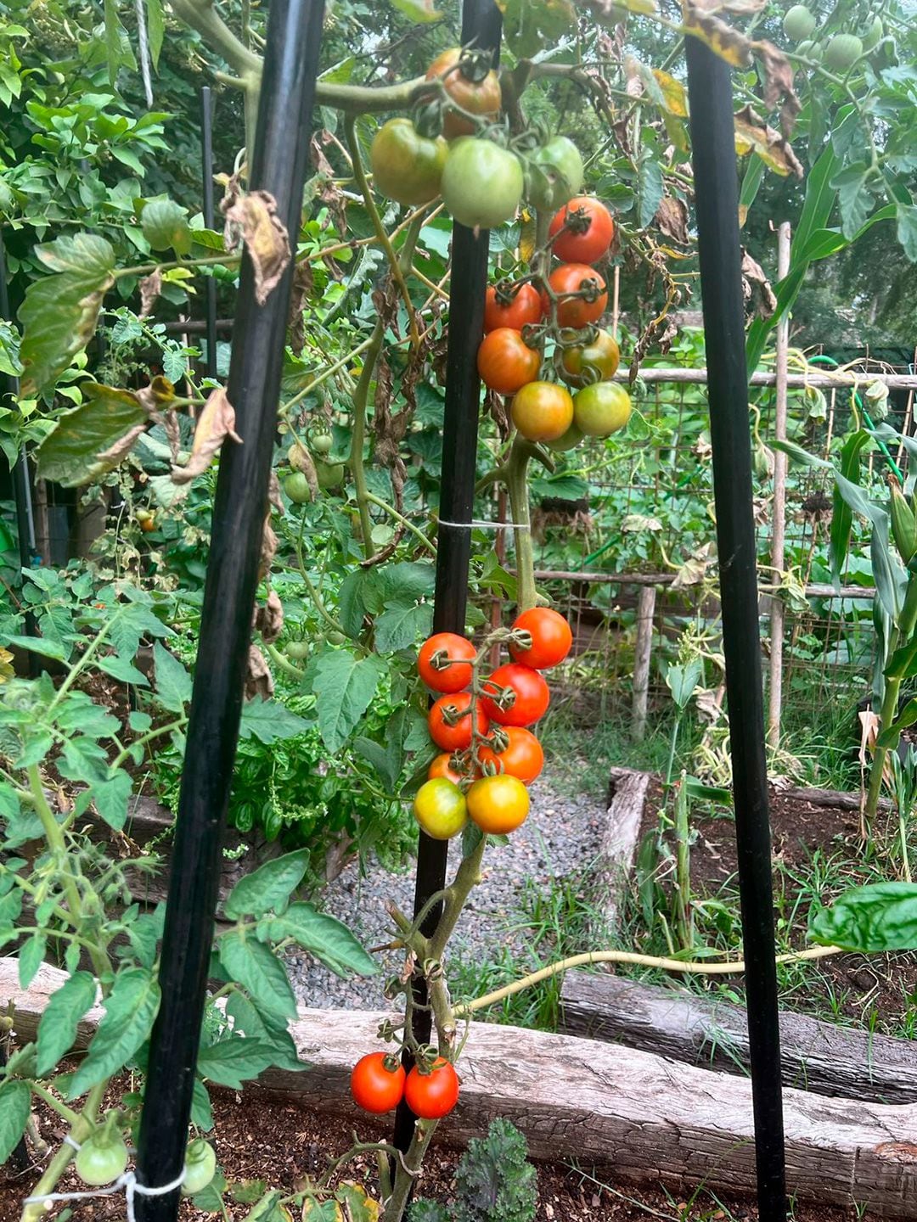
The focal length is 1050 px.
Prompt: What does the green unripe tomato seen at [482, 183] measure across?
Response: 5.3 cm

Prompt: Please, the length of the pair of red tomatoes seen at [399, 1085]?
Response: 8.9 cm

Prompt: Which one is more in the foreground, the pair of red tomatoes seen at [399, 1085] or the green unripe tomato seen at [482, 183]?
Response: the green unripe tomato

